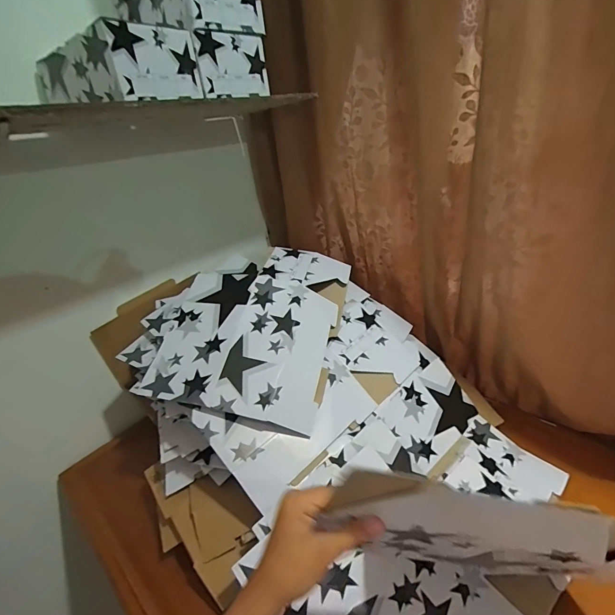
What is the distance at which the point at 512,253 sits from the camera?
2.060ft

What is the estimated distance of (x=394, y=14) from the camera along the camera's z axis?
61.9cm

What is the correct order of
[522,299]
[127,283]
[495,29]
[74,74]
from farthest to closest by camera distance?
1. [127,283]
2. [522,299]
3. [74,74]
4. [495,29]

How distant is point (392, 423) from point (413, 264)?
38.2 cm

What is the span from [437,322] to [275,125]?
24.09 inches

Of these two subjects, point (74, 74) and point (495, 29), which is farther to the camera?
point (74, 74)

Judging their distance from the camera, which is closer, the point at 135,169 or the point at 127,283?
the point at 135,169

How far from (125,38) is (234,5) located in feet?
0.69

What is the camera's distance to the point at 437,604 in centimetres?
51.6

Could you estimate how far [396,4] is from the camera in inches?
24.05

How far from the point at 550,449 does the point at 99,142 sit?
41.20 inches

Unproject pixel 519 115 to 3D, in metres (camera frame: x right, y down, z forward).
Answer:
(0.300, -0.271, 0.523)

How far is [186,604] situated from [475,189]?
2.813 feet

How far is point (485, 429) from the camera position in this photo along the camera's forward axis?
75.7 cm

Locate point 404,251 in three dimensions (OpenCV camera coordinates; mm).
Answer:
(230, -132, 872)

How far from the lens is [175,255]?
0.94 meters

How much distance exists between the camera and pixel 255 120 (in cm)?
98.8

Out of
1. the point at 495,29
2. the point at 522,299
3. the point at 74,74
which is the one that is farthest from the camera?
the point at 522,299

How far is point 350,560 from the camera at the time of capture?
54.0cm

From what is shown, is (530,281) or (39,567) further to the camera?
(39,567)

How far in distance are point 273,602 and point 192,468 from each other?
433 millimetres

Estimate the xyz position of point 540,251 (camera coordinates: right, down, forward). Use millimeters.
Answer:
(388, -92, 612)

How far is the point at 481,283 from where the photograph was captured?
0.71 metres
